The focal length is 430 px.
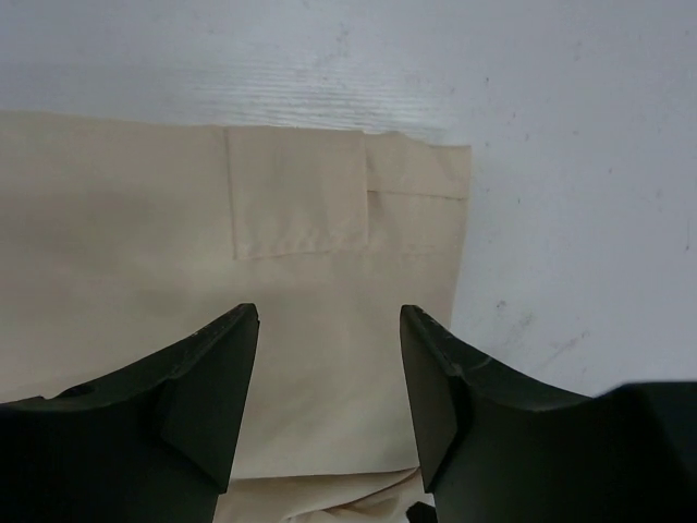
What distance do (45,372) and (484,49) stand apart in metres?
0.308

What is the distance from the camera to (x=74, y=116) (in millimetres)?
206

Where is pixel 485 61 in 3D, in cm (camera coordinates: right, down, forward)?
(8.6, -13.3, 27.4)

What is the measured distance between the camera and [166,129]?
0.209m

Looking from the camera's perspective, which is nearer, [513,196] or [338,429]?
[338,429]

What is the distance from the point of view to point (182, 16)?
214 millimetres

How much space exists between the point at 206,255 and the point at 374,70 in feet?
0.477

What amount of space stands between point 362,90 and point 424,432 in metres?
0.204

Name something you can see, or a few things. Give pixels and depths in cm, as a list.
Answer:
- trousers (218,283): 22.1 cm

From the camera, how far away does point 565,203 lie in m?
0.321

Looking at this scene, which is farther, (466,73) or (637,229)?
(637,229)

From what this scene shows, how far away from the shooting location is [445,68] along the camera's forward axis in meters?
0.266

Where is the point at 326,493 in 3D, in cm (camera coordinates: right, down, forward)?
(-1.5, 12.9, 24.3)

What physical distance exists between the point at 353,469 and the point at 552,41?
30.6 centimetres

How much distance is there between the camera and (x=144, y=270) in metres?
0.205

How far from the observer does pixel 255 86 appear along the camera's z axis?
0.233 meters

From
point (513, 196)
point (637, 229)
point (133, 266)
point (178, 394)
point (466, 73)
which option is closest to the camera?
point (178, 394)

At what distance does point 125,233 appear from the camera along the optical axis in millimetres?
201
